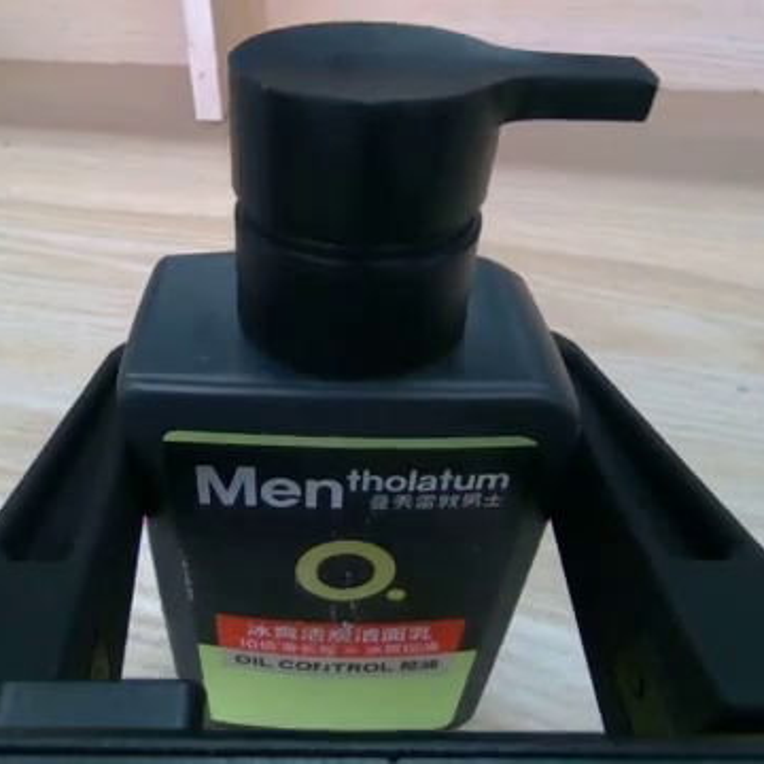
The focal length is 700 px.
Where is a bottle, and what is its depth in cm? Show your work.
Location: (349, 406)
Edges: (133, 326), (579, 426)
Apparent size = √((579 − 133)² + (426 − 326)²) = 457 px
Physical size ≈ 6.1 cm
Distance from the camera = focal length × physical size ÷ apparent size = 700 × 6.1 ÷ 457 = 9.3 cm
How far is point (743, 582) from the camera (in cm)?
7.4
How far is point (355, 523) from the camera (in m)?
0.097
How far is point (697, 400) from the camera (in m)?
0.226
